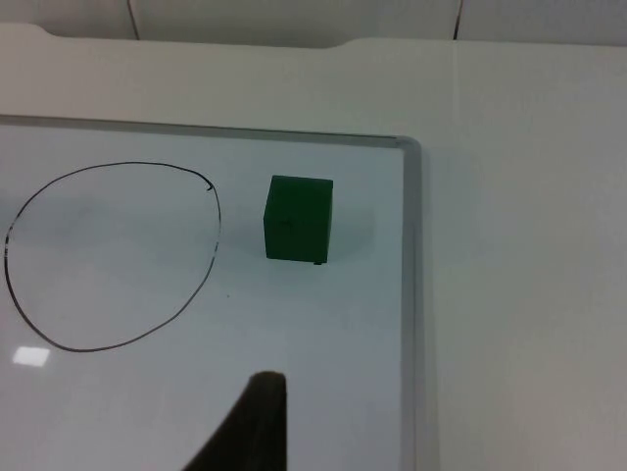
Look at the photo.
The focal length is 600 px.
**Question:** What distance is the green cube @ column 300, row 218 from the camera at? Use cm.
**Answer:** approximately 44.8 centimetres

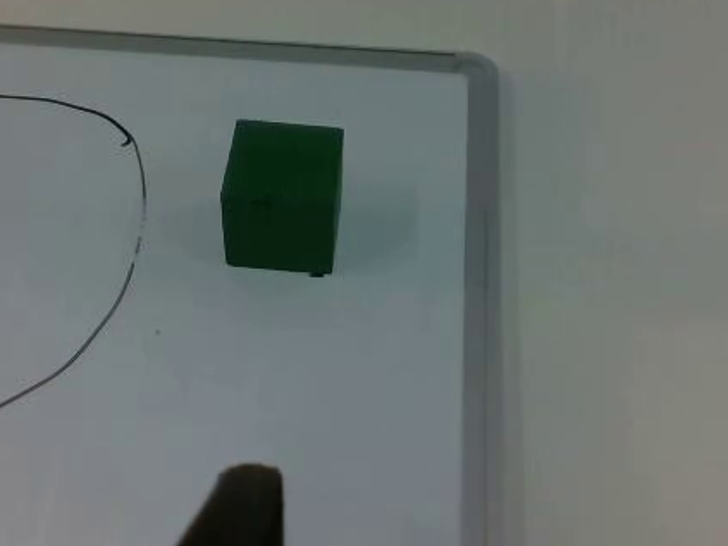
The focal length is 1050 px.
**Question:** What distance is the green cube @ column 281, row 195 from the camera at? Use cm.
**Answer:** approximately 44.7 centimetres

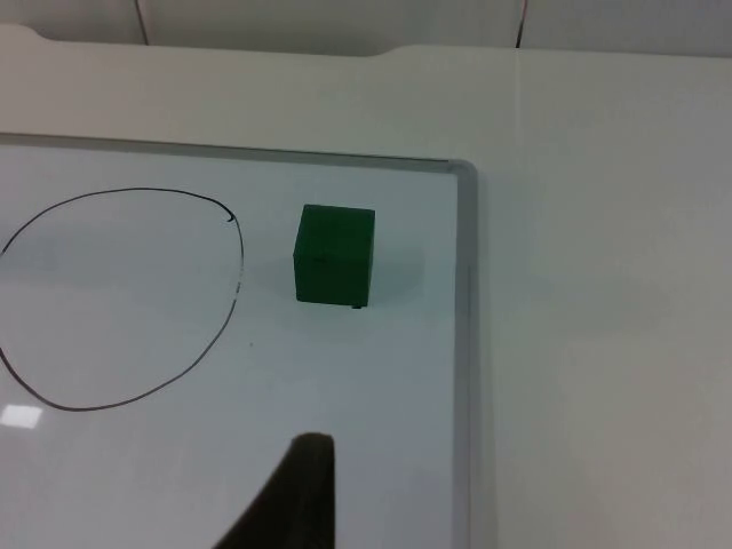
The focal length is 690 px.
**Question:** What distance is the green cube @ column 333, row 255 from the camera at? Use cm.
**Answer:** approximately 44.8 centimetres

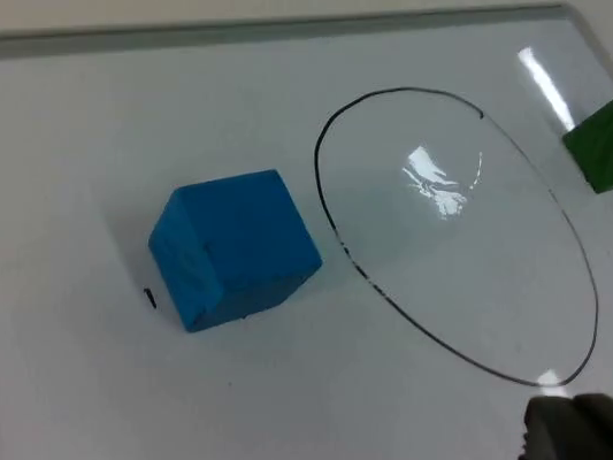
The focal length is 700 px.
**Question:** What distance is the blue cube @ column 235, row 245 from the camera at? Use cm.
**Answer:** approximately 28.0 centimetres

